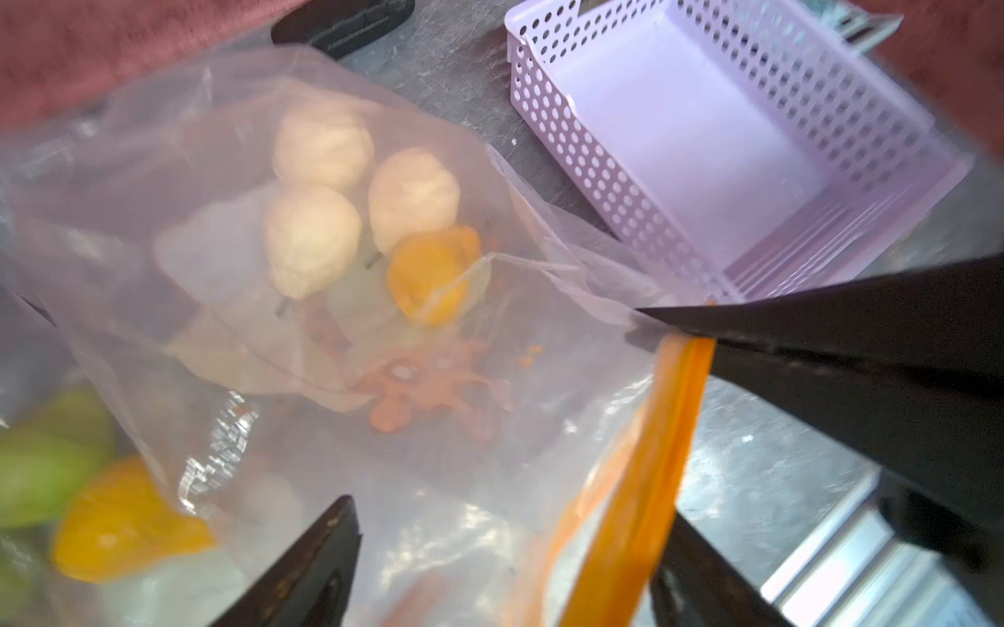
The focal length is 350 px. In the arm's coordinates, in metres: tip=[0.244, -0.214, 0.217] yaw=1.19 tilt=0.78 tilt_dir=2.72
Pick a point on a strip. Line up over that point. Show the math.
Strip: pixel (651, 462)
Spot straight below the gripper: (487, 457)
Error right in the picture ≈ 0.035 m
Error up in the picture ≈ 0.012 m
Picture right, in the arm's axes = (cos(yaw), sin(yaw)) = (cos(1.19), sin(1.19)) = (0.372, 0.928)
Picture up, in the arm's axes = (-sin(yaw), cos(yaw)) = (-0.928, 0.372)
Move = error right · picture right + error up · picture up = 0.035 · (0.372, 0.928) + 0.012 · (-0.928, 0.372) = (0.002, 0.037) m
Goal = tip + move = (0.244, -0.214) + (0.002, 0.037) = (0.246, -0.177) m
Distance to move = √(0.002² + 0.037²) = 0.037 m
Lined up already (within 0.02 m)? 0.037 ≥ 0.02, so no
